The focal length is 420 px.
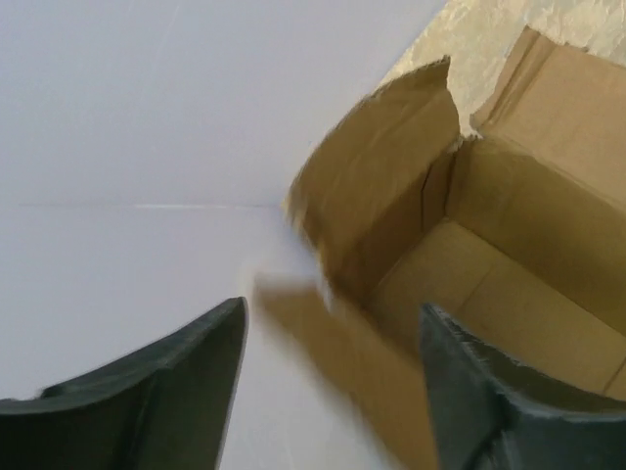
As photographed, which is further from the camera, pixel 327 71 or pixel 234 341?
pixel 327 71

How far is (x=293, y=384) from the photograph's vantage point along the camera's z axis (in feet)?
1.678

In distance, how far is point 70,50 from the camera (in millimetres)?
328

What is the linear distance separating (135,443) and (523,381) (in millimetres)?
69

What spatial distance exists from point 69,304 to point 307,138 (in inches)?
12.57

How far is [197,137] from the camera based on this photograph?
0.463m

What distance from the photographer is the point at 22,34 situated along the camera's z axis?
30.7cm

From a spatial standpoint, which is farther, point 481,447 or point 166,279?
point 166,279

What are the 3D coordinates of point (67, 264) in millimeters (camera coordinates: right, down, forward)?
(-248, 30, 449)

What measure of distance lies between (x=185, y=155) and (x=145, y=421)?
436 millimetres

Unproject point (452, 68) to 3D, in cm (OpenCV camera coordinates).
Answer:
(14.1, -16.8, 41.4)

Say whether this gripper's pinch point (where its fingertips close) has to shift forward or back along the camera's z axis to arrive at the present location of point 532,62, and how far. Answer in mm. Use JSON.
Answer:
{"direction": "forward", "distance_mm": 72}

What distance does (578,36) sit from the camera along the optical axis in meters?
0.325

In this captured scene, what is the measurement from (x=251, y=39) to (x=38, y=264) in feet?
0.981

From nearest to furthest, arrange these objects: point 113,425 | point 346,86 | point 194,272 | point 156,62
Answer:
point 113,425
point 156,62
point 346,86
point 194,272

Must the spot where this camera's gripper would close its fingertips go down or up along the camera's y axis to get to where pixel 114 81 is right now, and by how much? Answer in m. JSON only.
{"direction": "up", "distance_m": 0.152}

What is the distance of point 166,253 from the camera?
20.31 inches

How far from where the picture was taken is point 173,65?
371 millimetres

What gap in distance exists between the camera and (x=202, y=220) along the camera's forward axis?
1.865 ft

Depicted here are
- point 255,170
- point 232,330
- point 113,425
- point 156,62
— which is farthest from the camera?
point 255,170

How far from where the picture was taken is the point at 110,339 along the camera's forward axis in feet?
1.421

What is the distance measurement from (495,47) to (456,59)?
0.042 meters

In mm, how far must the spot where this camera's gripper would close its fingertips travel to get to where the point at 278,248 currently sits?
467

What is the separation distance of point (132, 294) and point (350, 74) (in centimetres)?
33.5

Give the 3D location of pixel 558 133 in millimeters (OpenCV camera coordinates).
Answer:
(132, -54, 214)

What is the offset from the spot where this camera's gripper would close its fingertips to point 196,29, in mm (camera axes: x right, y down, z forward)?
(-101, -191, 202)

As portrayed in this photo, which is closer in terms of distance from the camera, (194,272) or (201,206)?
(194,272)
